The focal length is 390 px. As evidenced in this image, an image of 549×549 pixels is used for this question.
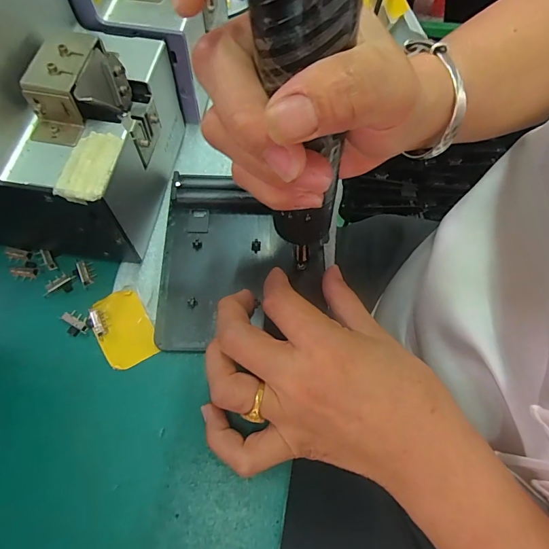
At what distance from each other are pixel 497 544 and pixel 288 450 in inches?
4.02

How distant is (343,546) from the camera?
0.381 metres

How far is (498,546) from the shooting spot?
0.174 metres

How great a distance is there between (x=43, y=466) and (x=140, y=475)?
55 millimetres

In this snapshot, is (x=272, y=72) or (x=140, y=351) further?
(x=140, y=351)

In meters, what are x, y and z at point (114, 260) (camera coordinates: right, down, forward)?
(-0.110, -0.010, 0.265)

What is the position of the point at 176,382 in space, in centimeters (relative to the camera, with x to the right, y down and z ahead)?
(-6.0, 6.6, 23.6)

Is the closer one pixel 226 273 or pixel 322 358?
pixel 322 358

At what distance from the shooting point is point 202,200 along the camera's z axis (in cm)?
27.9

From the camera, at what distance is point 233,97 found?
0.138 metres

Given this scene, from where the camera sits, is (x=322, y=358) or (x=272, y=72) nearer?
(x=272, y=72)

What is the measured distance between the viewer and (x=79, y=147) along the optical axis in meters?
0.206

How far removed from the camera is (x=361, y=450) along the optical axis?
19.3 cm

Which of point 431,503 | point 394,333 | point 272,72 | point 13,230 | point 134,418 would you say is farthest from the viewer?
point 394,333

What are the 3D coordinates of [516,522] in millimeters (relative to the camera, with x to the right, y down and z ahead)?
(111, 114, 177)

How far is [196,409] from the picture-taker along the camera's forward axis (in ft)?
0.753

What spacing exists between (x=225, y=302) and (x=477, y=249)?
173 mm

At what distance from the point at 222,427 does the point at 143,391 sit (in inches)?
2.32

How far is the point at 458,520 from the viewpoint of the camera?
17.9 cm

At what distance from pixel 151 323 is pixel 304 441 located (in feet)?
0.392

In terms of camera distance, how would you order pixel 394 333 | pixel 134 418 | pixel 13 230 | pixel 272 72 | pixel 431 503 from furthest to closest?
pixel 394 333 > pixel 13 230 > pixel 134 418 > pixel 431 503 > pixel 272 72

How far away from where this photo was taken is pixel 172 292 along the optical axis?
256mm

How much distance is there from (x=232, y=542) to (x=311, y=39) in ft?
0.758
